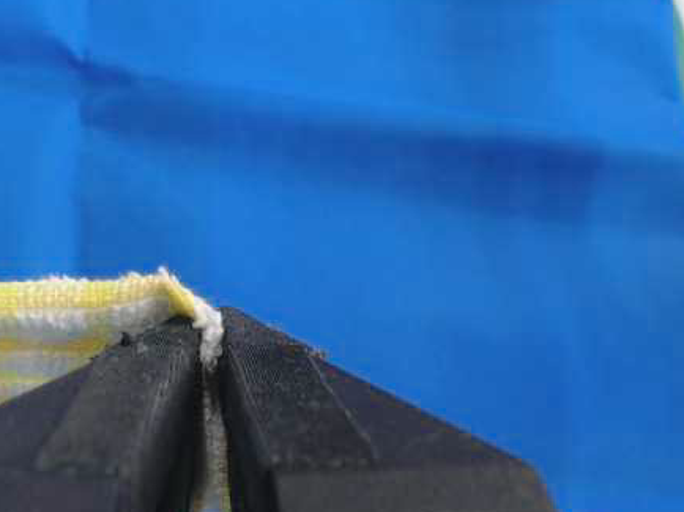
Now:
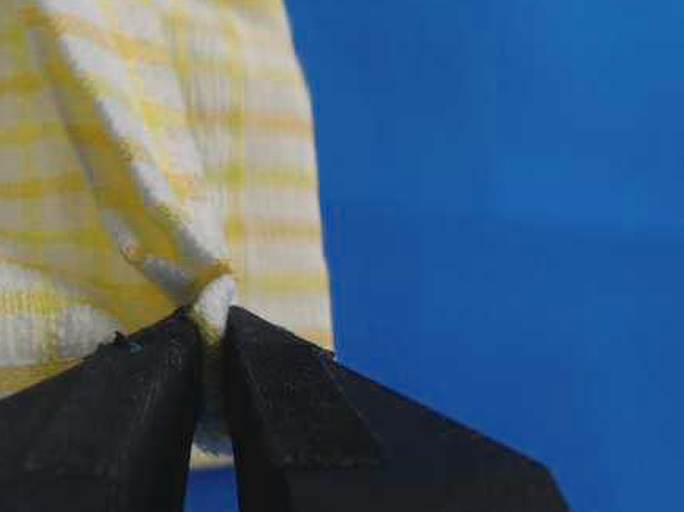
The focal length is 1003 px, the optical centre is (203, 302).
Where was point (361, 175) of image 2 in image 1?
out of view
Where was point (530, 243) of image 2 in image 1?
out of view
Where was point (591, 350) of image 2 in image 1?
out of view
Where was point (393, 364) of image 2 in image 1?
out of view
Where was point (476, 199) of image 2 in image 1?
out of view
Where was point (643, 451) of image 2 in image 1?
out of view
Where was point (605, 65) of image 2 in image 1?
out of view
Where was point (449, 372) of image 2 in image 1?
out of view
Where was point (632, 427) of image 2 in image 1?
out of view
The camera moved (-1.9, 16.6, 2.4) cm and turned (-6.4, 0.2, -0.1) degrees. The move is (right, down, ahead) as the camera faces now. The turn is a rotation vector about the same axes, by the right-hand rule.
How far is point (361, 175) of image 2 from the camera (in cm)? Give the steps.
Match in image 1: out of view, so can't triangulate
Estimated depth ≈ 26.1 cm
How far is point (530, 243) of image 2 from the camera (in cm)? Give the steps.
Match in image 1: out of view, so can't triangulate
Estimated depth ≈ 26.5 cm
